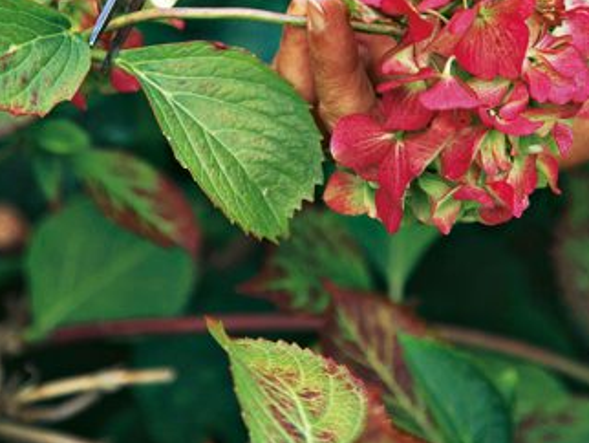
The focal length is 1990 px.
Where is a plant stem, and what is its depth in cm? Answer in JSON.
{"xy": [229, 17], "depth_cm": 62.6}
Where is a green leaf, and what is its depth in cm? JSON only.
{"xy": [233, 130], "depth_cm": 61.4}
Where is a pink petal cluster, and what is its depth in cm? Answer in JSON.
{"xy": [469, 54], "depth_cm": 58.0}
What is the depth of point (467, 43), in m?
0.58
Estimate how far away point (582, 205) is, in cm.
83.8
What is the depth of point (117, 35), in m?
0.63
